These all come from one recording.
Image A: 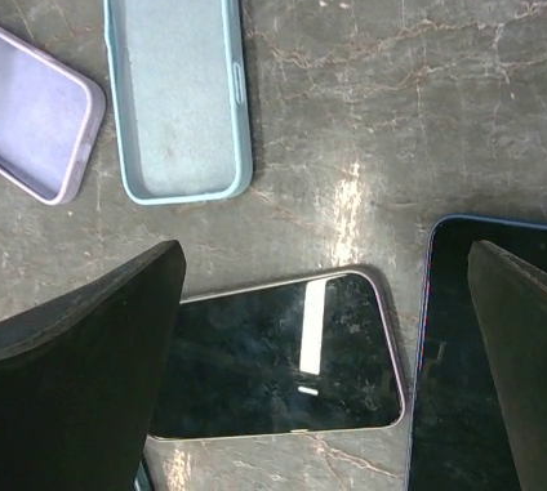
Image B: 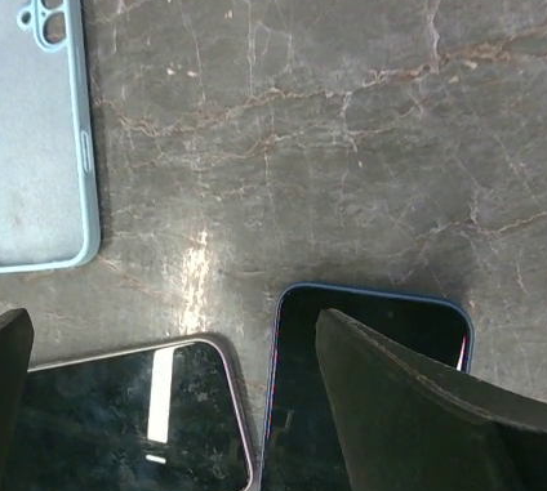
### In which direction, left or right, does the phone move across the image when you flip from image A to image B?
Left

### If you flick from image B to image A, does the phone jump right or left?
Right

